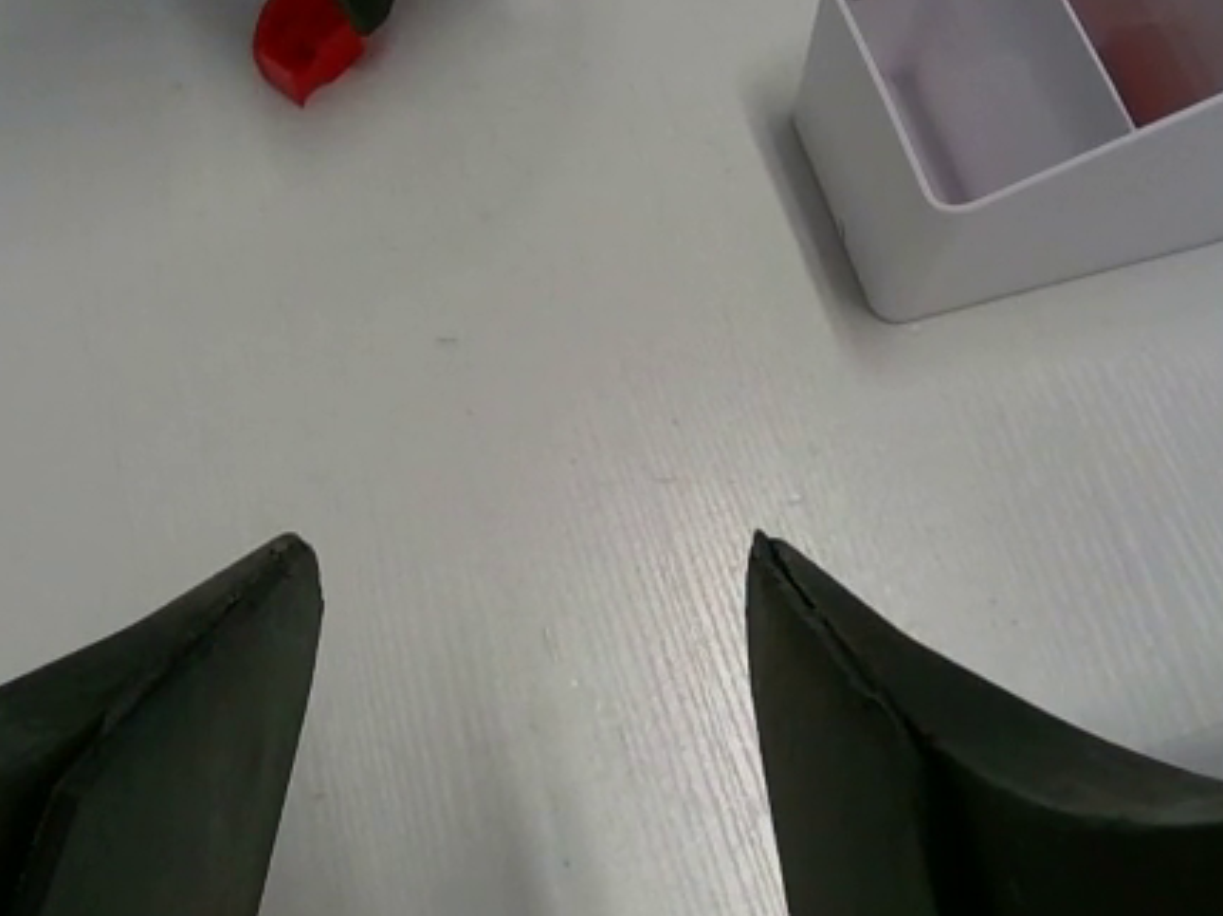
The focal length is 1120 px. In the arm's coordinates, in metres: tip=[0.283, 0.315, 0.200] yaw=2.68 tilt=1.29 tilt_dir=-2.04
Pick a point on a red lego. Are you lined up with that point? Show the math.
Red lego: at (300, 35)
Going straight down, the gripper lands at: (547, 747)
Gap right in the image ~ -0.089 m
Gap up in the image ~ 0.235 m
Image right, in the arm's axes = (cos(yaw), sin(yaw)) = (cos(2.68), sin(2.68)) = (-0.895, 0.445)
Image up, in the arm's axes = (-sin(yaw), cos(yaw)) = (-0.445, -0.895)
Move = gap right * image right + gap up * image up = -0.089 * (-0.895, 0.445) + 0.235 * (-0.445, -0.895) = (-0.025, -0.250) m
New position = tip + move = (0.283, 0.315) + (-0.025, -0.250) = (0.258, 0.065) m
Length of the move = sqrt((-0.025)**2 + (-0.250)**2) = 0.251 m
Lined up (within 0.02 m)? 0.251 >= 0.02, so no
